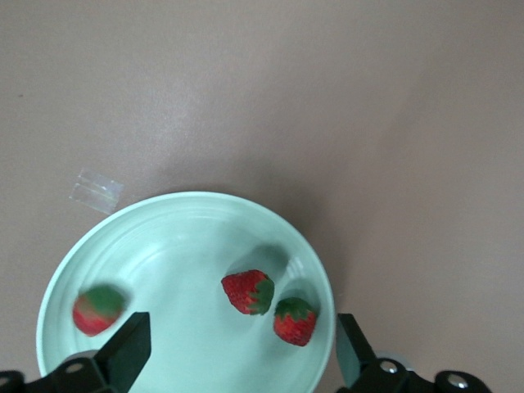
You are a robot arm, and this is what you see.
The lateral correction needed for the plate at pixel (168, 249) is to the left.
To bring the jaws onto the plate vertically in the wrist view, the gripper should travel 2 cm up.
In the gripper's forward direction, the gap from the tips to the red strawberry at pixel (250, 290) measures 5 cm.
